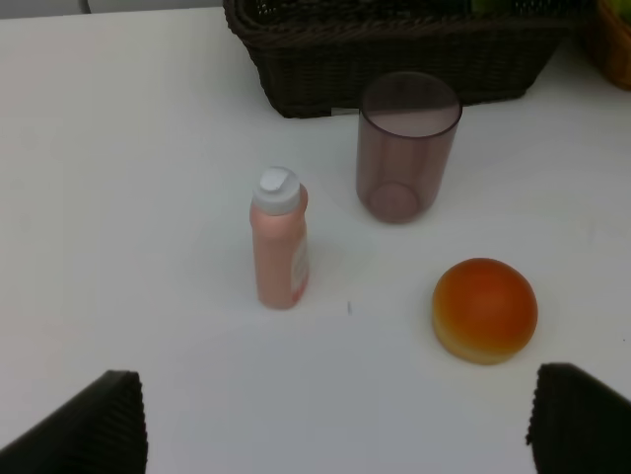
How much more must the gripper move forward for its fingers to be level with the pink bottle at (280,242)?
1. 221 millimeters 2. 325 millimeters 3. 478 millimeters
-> 1
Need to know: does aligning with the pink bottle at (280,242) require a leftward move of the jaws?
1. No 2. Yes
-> 2
